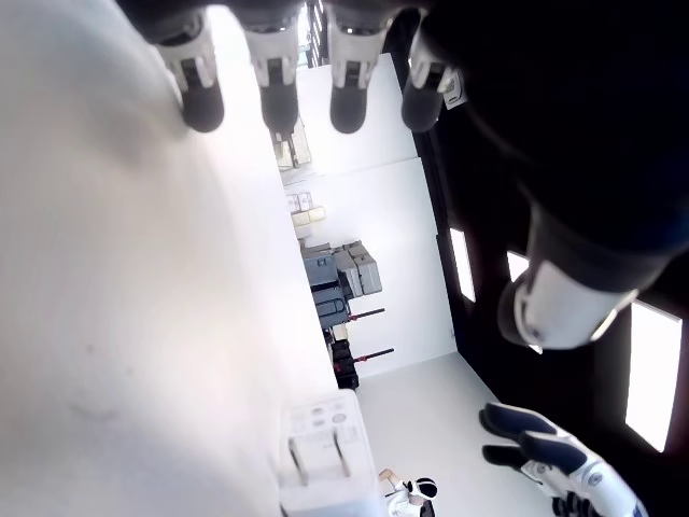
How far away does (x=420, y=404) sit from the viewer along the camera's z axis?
3.561 m

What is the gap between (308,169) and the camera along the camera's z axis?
3573 millimetres

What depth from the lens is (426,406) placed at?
351.8cm

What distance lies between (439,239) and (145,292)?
154.80 inches

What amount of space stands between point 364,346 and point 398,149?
5.695 ft

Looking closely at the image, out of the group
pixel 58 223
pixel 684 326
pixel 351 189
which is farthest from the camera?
pixel 351 189

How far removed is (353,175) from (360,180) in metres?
0.071

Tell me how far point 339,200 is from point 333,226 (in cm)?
22.0

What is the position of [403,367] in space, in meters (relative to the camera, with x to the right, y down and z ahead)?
(0.552, 0.925, 4.052)

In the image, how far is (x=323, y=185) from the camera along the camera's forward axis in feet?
11.912

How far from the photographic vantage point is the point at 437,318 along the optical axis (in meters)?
4.036

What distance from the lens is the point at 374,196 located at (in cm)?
372.7

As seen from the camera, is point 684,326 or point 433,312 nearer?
point 684,326

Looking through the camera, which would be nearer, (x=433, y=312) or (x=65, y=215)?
(x=65, y=215)

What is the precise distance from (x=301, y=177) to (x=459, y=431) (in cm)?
235.6

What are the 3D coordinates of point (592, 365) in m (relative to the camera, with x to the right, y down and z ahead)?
(1.440, 0.569, 2.231)

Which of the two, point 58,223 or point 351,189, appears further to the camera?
point 351,189

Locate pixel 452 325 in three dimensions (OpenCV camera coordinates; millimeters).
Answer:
(1014, 544, 4067)

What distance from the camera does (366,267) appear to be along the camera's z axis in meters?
3.274

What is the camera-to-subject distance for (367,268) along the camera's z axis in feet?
10.750

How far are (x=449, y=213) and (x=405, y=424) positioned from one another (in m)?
1.801

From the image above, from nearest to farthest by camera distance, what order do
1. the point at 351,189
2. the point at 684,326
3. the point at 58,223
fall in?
the point at 58,223 < the point at 684,326 < the point at 351,189

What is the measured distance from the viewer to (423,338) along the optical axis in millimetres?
4048
